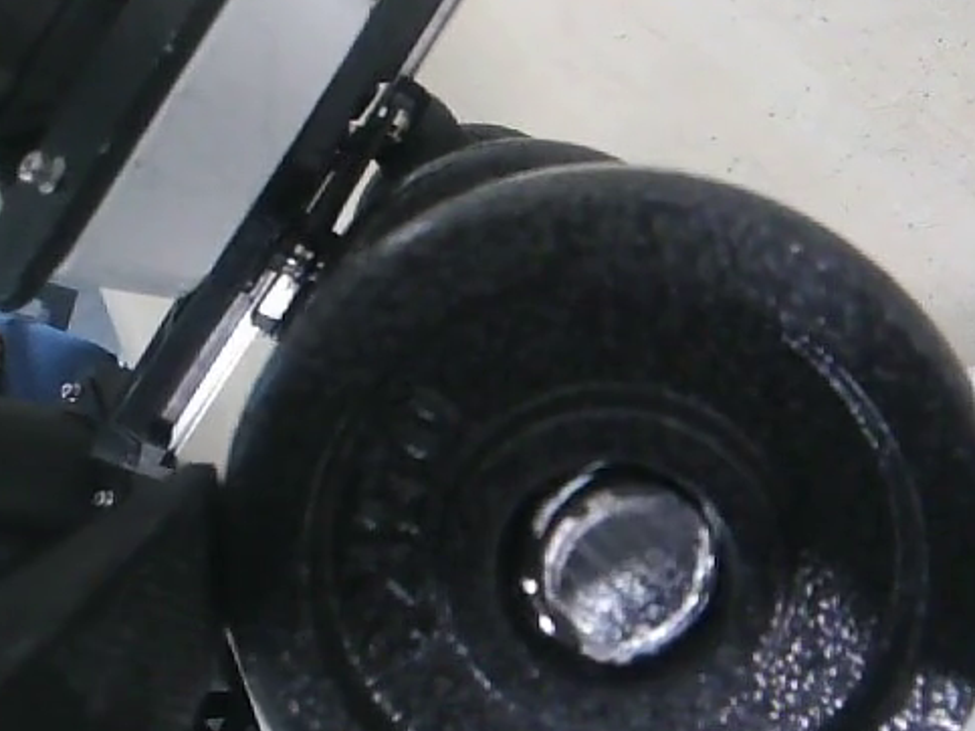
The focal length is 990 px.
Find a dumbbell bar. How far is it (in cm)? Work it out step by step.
Location: (626, 566)
Endpoints: (560, 517), (690, 630)
Size in pixels = sqrt((690 - 560)^2 + (630 - 517)^2) = 172 px
Real size: about 1.5 cm
Distance from the camera = focal length * real size / size in pixels = 990 * 1.5 / 172 = 8.6 cm
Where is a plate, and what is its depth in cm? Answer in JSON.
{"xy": [608, 493], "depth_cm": 9.0}
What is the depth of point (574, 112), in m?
0.46
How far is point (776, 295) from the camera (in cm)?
9.0
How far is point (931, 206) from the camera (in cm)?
36.2
